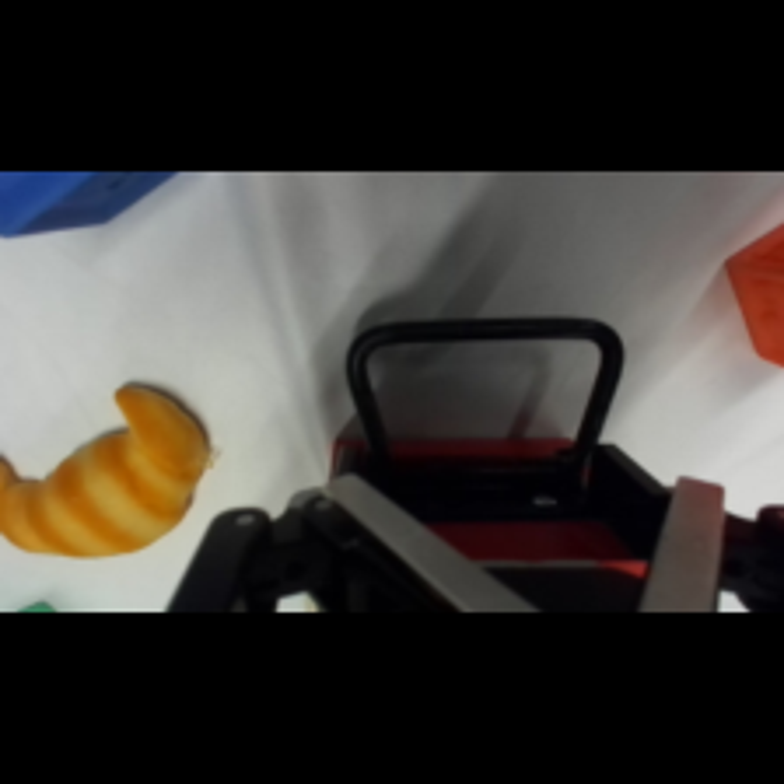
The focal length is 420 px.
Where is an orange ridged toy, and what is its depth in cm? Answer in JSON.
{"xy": [127, 491], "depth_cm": 18.5}
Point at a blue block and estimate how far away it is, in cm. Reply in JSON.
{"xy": [29, 201], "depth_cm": 11.5}
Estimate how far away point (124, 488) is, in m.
0.184
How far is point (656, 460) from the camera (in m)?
0.225
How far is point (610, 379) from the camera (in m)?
0.150
